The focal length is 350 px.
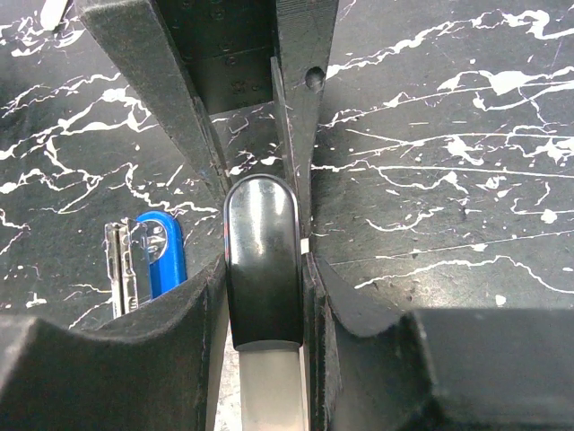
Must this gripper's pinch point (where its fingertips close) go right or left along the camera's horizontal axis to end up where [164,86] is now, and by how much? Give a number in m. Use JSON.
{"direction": "left", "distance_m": 0.036}

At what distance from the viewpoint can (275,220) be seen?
12.4 centimetres

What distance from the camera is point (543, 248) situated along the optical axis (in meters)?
0.170

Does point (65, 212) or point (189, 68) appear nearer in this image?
point (189, 68)

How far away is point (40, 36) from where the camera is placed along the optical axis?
318mm

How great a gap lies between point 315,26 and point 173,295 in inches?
3.86

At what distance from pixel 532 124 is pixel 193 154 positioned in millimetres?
177

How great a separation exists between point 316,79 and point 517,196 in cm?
12.3

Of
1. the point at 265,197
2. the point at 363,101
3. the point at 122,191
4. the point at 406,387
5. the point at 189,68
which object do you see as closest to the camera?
the point at 406,387

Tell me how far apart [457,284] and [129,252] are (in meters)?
0.173

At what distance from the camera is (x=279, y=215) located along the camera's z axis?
0.124 meters

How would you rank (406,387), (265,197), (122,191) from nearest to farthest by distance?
(406,387) < (265,197) < (122,191)

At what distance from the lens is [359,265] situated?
190 millimetres

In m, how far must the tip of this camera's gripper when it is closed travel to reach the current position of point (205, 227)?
0.083

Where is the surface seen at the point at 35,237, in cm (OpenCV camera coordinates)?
(-18.3, 1.4, 25.3)

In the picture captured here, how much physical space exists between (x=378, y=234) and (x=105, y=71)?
9.94 inches

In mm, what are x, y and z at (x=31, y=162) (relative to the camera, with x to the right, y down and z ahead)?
(-203, -45, 276)

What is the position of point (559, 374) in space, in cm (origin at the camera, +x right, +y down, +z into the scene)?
(2.4, 1.4, 3.1)

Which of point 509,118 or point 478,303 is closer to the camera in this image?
point 478,303

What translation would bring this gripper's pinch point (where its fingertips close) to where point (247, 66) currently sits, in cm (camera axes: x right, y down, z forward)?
(-1.0, -8.5, 1.0)

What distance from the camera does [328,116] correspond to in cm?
22.0

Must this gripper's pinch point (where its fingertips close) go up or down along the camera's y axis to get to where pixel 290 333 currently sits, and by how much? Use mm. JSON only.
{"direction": "down", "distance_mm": 24}

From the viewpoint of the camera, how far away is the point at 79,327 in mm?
223

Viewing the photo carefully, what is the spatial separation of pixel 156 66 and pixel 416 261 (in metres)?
0.148

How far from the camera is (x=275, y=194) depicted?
125 mm

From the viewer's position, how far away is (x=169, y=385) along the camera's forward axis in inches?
2.44

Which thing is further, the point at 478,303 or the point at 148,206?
the point at 148,206
